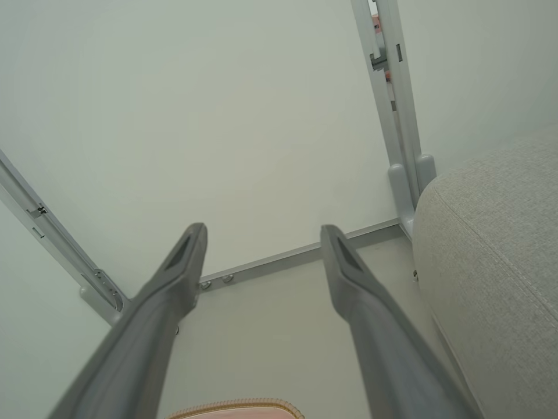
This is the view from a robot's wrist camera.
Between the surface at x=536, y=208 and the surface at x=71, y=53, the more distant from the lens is the surface at x=71, y=53.
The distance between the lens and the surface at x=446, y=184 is 415 mm.
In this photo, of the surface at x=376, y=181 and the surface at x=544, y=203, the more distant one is the surface at x=376, y=181.
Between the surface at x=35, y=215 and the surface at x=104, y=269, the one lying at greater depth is the surface at x=104, y=269.
